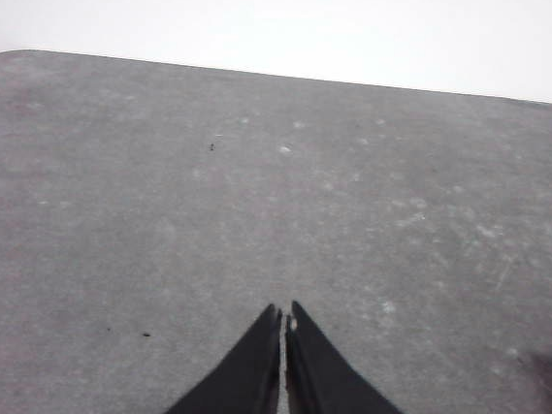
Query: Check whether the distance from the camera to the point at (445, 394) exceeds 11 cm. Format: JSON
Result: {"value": true}
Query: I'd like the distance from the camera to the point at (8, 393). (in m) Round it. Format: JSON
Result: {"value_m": 0.22}
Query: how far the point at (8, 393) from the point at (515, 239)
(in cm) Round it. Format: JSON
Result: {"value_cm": 38}
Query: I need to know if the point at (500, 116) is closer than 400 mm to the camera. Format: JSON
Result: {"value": false}
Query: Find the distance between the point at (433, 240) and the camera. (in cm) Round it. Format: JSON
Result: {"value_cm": 36}
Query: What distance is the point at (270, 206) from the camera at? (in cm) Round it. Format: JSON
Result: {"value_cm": 38}
